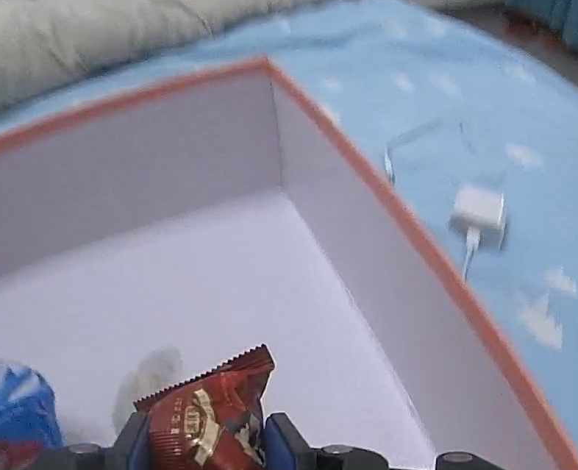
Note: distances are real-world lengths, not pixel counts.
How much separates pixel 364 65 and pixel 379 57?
0.03 meters

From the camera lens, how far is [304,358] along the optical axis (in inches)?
12.56

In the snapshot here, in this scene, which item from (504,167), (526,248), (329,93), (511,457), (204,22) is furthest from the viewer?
(204,22)

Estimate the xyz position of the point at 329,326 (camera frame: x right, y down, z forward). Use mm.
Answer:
(25, 56, 335)

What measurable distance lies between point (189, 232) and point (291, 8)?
429mm

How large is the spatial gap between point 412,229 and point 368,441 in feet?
0.40

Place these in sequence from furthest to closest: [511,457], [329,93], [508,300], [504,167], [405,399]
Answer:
[329,93] > [504,167] > [508,300] > [405,399] > [511,457]

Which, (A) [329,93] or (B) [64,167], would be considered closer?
(B) [64,167]

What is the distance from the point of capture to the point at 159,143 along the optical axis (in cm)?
37.3

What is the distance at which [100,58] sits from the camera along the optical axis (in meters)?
0.57

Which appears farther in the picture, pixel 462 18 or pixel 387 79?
pixel 462 18

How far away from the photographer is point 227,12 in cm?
64.8

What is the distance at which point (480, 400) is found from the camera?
207 mm

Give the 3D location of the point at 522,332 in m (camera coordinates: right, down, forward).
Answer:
(0.152, 0.058, 0.326)

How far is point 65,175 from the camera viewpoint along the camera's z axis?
35.8cm

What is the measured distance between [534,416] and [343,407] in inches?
5.49

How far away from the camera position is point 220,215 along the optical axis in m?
0.41

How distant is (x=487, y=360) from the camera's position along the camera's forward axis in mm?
197

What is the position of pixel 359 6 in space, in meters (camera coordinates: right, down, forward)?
(0.107, -0.321, 0.718)

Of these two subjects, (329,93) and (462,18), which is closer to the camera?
(329,93)

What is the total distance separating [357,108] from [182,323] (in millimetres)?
290

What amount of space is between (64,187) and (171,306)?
0.381 ft

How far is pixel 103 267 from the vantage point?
0.39 meters
